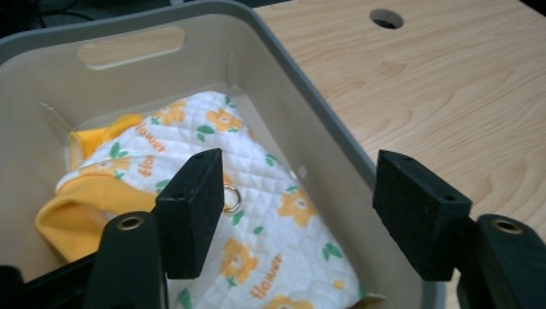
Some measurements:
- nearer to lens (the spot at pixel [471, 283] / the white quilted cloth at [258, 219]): The spot at pixel [471, 283].
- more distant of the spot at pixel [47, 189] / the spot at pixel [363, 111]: The spot at pixel [363, 111].
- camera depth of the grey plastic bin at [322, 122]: 18.3 cm.
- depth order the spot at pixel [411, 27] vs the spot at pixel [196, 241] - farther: The spot at pixel [411, 27].
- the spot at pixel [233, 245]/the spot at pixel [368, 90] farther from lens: The spot at pixel [368, 90].
